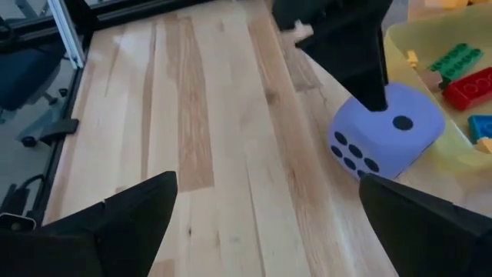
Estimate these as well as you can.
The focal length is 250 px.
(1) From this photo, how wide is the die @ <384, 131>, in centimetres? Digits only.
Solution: 10.3
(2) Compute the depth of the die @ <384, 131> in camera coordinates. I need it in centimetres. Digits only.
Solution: 22.2
